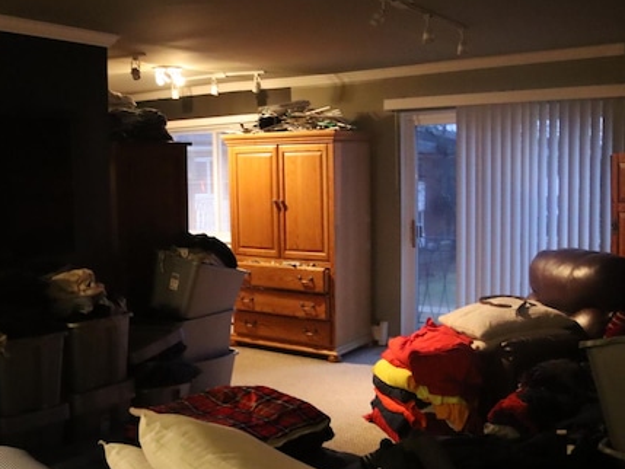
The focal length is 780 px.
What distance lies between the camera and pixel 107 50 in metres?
4.43

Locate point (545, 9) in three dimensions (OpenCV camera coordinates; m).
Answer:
(1.20, -1.17, 4.18)

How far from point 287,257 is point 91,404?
3.02 metres

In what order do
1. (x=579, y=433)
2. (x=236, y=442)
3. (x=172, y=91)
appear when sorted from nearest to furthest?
(x=236, y=442) → (x=579, y=433) → (x=172, y=91)

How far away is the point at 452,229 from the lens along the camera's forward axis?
21.1 feet

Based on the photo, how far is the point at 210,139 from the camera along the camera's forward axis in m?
7.51

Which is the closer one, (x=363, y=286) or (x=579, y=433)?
(x=579, y=433)

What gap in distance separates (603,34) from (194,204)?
4.10 metres

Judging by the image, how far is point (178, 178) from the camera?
4808 mm

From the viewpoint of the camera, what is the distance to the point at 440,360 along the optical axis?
398 cm

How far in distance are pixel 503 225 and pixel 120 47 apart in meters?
3.08

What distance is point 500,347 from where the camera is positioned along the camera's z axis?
416 centimetres

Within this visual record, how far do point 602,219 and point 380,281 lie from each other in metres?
1.86

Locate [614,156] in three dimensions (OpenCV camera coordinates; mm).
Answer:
(1653, -428, 4443)

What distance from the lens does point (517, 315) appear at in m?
4.29

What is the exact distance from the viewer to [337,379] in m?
5.62

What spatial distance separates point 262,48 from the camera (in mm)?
5059

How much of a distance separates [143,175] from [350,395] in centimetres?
201

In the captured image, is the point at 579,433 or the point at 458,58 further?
the point at 458,58

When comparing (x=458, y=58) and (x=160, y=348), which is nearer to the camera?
(x=160, y=348)

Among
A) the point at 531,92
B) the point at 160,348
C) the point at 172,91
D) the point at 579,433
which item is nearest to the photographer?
the point at 579,433

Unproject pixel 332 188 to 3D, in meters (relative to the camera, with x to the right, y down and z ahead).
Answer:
(0.16, -0.36, 6.10)

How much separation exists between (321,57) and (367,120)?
1118mm
